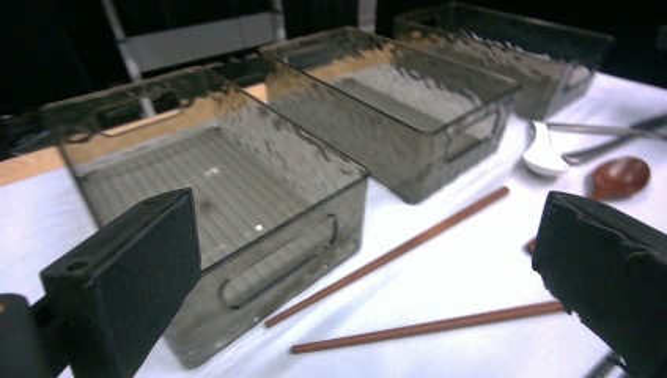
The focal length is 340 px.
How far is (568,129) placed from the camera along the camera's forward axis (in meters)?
0.416

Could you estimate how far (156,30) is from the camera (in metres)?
1.570

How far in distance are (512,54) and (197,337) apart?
447mm

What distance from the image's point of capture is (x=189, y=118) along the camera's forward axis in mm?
396

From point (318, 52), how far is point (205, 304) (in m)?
0.390

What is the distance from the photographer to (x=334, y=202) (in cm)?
21.4

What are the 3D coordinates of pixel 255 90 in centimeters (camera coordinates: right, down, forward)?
(-12.5, -15.9, 54.7)

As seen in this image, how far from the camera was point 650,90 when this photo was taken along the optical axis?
50.2cm

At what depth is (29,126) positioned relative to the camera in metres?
1.570

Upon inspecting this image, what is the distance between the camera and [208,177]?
345 mm

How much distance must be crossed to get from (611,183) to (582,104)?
203 mm

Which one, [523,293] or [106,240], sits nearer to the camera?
[106,240]

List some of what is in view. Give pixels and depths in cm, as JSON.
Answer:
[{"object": "brown chopsticks", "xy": [394, 255], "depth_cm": 27.0}]

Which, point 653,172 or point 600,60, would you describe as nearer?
point 653,172

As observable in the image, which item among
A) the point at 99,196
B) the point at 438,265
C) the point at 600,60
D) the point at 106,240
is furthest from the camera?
the point at 600,60

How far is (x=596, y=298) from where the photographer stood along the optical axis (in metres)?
0.070

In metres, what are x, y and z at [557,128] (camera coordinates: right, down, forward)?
(0.276, -0.076, 0.417)

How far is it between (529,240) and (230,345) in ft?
0.807
